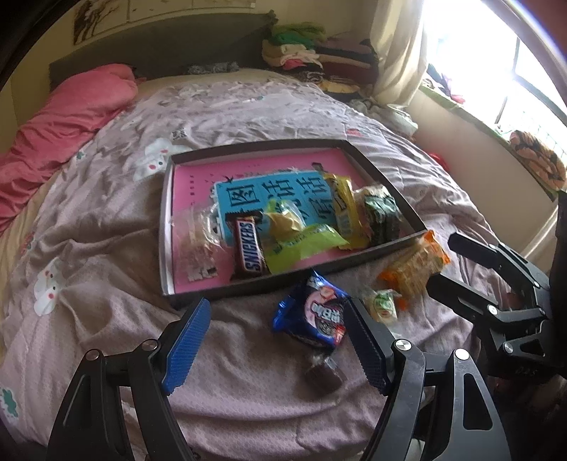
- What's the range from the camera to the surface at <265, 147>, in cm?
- 32.9 cm
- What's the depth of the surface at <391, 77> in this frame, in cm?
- 117.3 cm
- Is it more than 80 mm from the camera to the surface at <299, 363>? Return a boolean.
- True
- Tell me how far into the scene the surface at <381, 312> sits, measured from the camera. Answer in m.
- 0.178 m
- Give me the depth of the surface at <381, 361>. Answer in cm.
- 6.6 cm
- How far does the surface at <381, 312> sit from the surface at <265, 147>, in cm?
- 28.8 cm
